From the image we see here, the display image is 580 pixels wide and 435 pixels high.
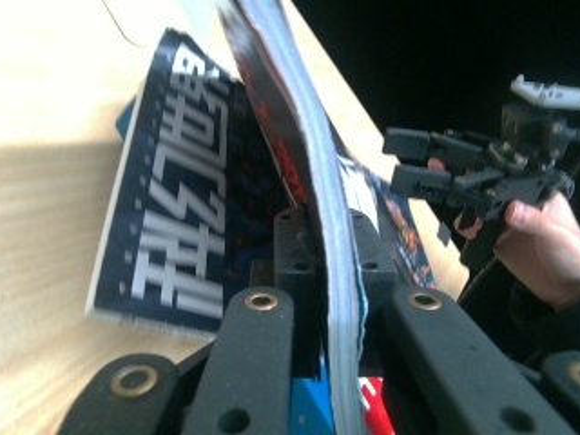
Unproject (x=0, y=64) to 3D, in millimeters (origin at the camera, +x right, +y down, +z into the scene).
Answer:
(-163, -86, 214)

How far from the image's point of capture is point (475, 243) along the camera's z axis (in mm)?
356

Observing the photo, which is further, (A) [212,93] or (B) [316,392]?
(A) [212,93]

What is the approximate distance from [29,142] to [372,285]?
0.207 meters

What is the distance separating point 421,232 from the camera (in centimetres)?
50.8

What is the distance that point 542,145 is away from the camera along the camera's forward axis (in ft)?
0.970

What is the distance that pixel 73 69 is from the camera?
24.7 centimetres

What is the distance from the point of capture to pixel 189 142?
0.685 feet

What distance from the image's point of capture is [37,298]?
0.171 metres

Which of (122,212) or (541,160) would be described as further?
(541,160)

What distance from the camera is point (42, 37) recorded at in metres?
0.243

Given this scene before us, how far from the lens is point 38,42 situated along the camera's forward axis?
23.9cm

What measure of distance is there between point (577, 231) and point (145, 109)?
0.343 metres

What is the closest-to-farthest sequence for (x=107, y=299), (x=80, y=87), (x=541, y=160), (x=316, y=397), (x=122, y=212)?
1. (x=107, y=299)
2. (x=122, y=212)
3. (x=316, y=397)
4. (x=80, y=87)
5. (x=541, y=160)

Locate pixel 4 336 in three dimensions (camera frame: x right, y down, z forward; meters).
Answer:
(-0.117, 0.049, 0.156)

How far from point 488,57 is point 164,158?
1.164 meters

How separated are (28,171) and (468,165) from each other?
32.4 cm
